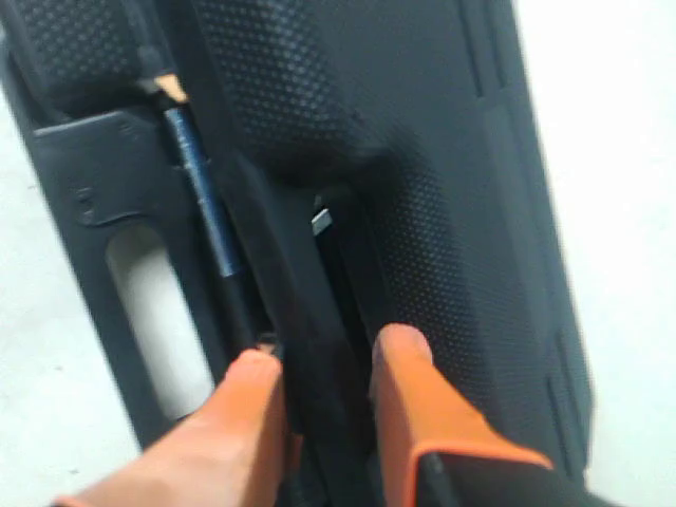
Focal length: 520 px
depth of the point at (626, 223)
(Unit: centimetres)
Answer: 36.8 cm or so.
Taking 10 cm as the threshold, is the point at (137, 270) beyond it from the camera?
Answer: yes
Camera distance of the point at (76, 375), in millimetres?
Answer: It's about 241 mm away.
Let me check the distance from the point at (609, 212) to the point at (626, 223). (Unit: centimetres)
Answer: Around 1.8 cm.
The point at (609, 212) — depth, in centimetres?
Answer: The point at (609, 212) sits about 36.1 cm away.
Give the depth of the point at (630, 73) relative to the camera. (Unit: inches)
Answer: The camera is 14.0 in from the point at (630, 73).
